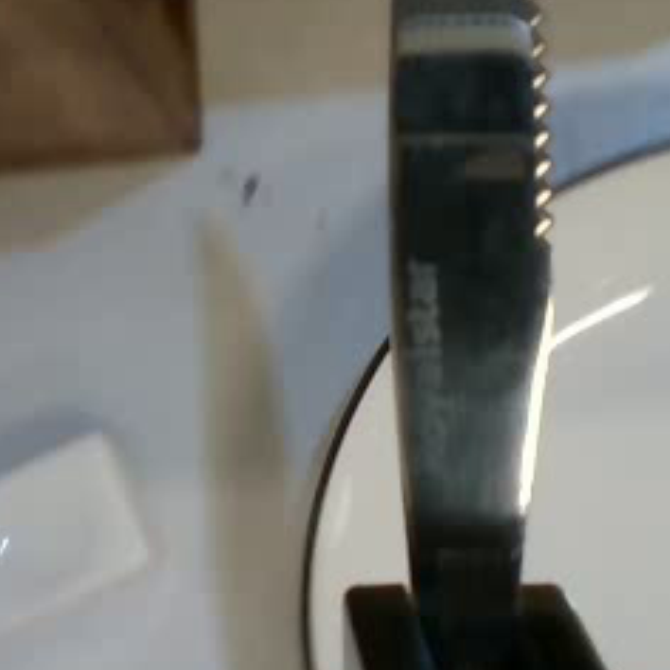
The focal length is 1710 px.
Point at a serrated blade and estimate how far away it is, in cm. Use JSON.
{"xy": [467, 126], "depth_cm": 16.3}
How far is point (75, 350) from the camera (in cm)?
38.3
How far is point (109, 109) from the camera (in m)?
0.34
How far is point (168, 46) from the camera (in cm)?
34.7
